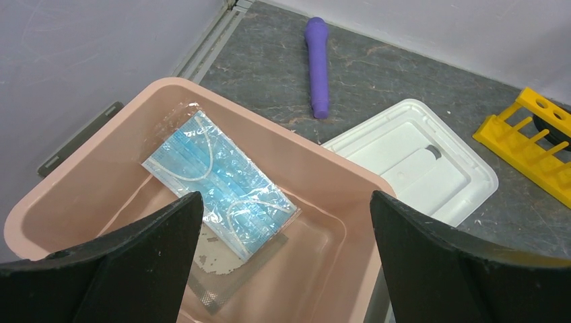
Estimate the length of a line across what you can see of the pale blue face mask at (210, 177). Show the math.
Real span: about 17.0 cm
Edges: (170, 137), (271, 237)
Span in pixels = sqrt((271 - 170)^2 + (237 - 137)^2) = 142 px
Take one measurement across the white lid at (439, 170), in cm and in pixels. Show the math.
Real span: about 23.1 cm
Edges: (367, 120), (483, 201)
Span in pixels = sqrt((483 - 367)^2 + (201 - 120)^2) = 141 px
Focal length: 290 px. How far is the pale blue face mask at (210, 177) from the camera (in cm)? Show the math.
Distance = focal length * real span / span in pixels = 290 * 17.0 / 142 = 34.7 cm
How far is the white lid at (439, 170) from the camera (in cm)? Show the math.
Distance = focal length * real span / span in pixels = 290 * 23.1 / 141 = 47.5 cm
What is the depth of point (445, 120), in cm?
56.2
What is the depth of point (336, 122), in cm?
51.6
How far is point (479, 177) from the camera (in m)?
0.488
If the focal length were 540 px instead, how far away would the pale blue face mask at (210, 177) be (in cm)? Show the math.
Distance = focal length * real span / span in pixels = 540 * 17.0 / 142 = 64.6 cm
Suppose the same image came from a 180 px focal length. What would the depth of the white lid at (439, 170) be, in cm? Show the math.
Distance = focal length * real span / span in pixels = 180 * 23.1 / 141 = 29.5 cm
